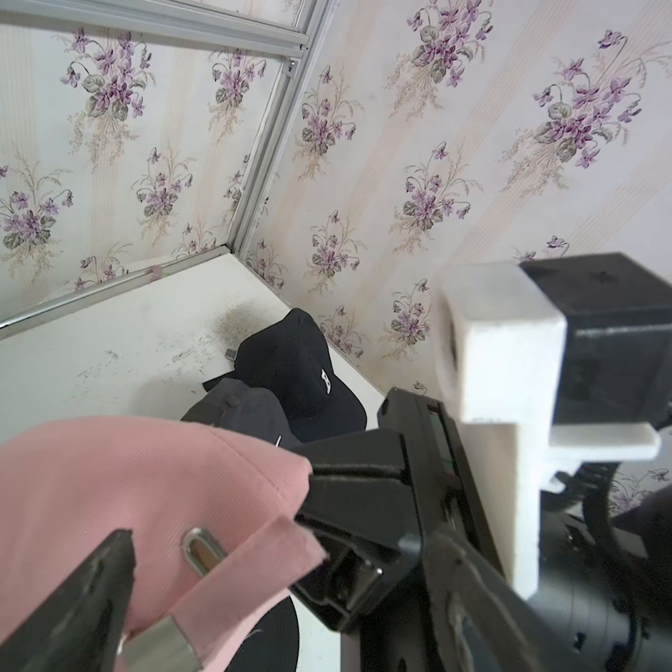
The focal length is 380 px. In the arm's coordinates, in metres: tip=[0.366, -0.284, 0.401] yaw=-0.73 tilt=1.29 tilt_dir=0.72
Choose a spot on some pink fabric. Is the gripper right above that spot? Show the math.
Pink fabric: at (162, 488)
Going straight down, the gripper lands at: (257, 569)
Offset right in the image ≈ -0.031 m
Offset up in the image ≈ 0.021 m
Image right, in the arm's axes = (cos(yaw), sin(yaw)) = (cos(-0.73), sin(-0.73)) = (0.745, -0.667)
Image up, in the arm's axes = (-sin(yaw), cos(yaw)) = (0.667, 0.745)
Move = offset right × image right + offset up × image up = -0.031 × (0.745, -0.667) + 0.021 × (0.667, 0.745) = (-0.009, 0.036) m
Goal = tip + move = (0.366, -0.284) + (-0.009, 0.036) = (0.357, -0.248) m
Length of the move = √((-0.009)² + 0.036²) = 0.037 m
Lined up (within 0.02 m)? 0.037 ≥ 0.02, so no
